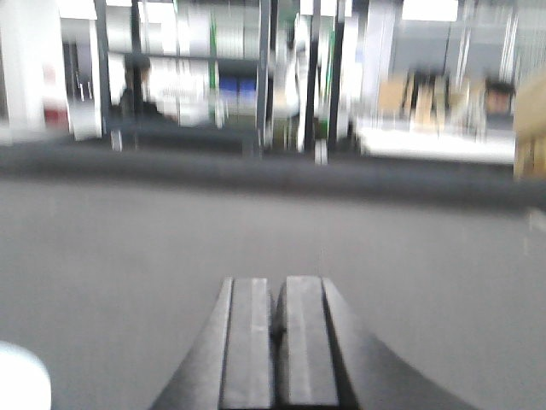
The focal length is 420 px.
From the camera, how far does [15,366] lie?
34.2cm

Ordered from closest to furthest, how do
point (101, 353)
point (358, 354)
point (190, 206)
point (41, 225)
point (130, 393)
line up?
point (358, 354)
point (130, 393)
point (101, 353)
point (41, 225)
point (190, 206)

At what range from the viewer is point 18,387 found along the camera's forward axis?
32.2 centimetres

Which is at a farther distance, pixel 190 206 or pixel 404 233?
pixel 190 206

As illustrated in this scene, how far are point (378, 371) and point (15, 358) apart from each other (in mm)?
382

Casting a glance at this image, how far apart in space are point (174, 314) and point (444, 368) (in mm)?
270

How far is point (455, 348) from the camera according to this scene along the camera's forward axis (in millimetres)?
417

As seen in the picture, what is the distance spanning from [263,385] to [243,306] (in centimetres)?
2.4

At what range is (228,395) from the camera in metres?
0.072

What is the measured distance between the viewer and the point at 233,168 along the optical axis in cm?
96.3

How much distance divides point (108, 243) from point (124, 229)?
0.066m

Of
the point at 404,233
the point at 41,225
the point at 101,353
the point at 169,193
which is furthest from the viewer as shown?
the point at 169,193

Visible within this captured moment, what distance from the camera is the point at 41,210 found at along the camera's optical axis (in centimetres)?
76.2

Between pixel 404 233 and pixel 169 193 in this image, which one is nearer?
pixel 404 233

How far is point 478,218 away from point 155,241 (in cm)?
62.9

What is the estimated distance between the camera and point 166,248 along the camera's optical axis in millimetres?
625

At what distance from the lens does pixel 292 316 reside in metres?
0.094

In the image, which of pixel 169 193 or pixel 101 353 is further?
pixel 169 193

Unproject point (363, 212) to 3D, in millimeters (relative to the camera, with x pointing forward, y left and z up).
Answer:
(859, -185, -44)

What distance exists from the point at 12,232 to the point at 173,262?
272 millimetres

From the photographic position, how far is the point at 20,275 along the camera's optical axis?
20.13 inches

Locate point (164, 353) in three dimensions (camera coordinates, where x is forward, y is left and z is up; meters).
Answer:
(0.385, 0.098, -0.148)

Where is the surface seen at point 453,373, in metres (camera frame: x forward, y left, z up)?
(0.378, -0.161, -0.163)
